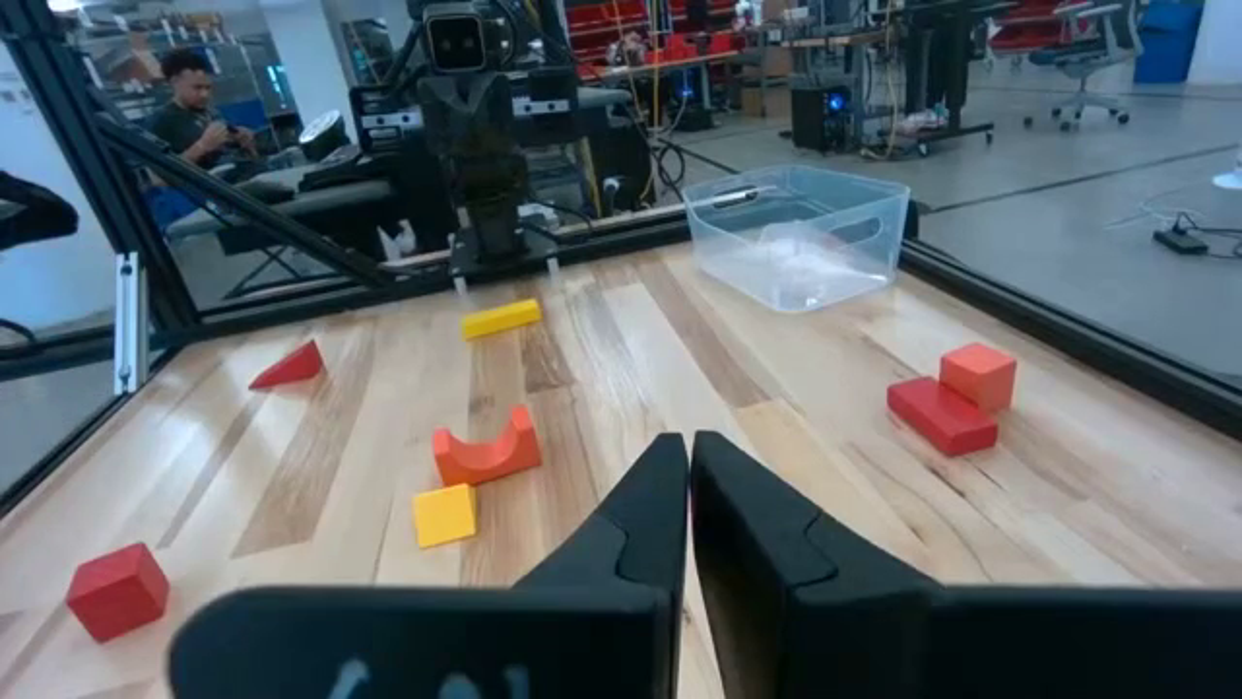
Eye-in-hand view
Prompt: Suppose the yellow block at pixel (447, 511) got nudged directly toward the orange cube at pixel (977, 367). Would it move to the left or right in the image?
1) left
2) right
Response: 2)

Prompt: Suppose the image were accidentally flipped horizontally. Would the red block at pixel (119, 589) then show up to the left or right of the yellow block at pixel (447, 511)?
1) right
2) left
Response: 1)

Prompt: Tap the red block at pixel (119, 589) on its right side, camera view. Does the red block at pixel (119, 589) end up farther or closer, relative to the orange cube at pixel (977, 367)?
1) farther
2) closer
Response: 1)

